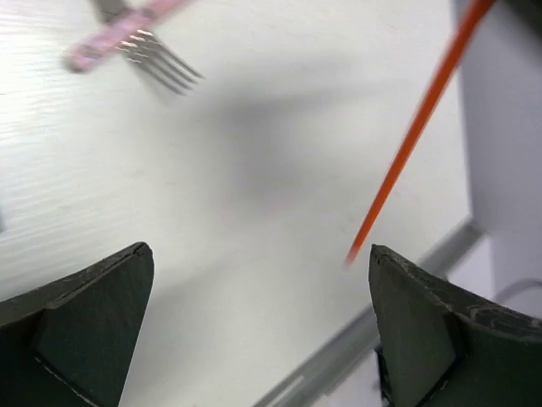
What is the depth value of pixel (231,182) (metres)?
The camera is 0.298 m from pixel (231,182).
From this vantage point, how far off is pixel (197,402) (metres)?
Roughly 0.282 m.
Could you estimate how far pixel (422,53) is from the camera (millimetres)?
About 510 mm.
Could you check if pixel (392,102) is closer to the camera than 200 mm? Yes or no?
No
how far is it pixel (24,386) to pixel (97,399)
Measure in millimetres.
Somewhere around 34 mm.
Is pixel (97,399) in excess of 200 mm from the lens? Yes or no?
No
